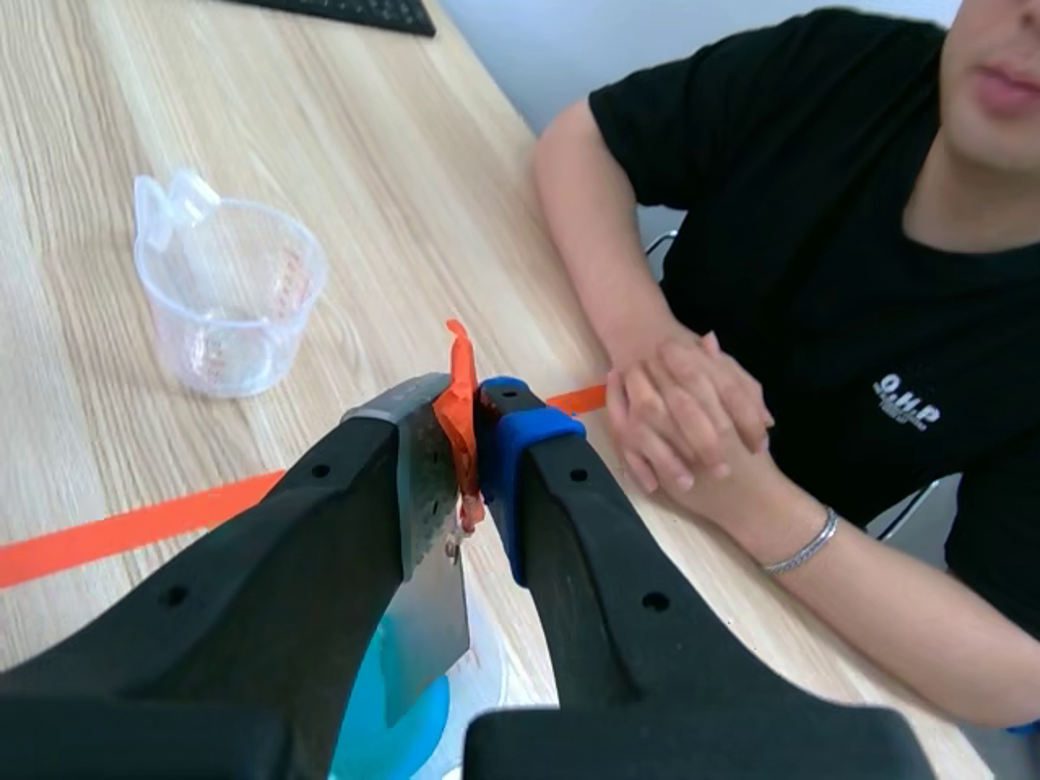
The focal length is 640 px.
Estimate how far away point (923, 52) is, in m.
0.480
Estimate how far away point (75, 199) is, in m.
0.414
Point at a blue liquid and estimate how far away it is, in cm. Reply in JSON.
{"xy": [374, 751], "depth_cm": 29.0}
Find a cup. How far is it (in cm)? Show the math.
Pixel: (233, 272)
Edges: (230, 200), (230, 397)
Apparent span = 397 - 200 = 197 px
Actual span: about 11.2 cm
Distance from the camera = focal length * actual span / apparent span = 640 * 11.2 / 197 = 36.4 cm
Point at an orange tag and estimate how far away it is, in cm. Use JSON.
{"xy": [452, 410], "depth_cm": 11.5}
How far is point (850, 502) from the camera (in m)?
0.618
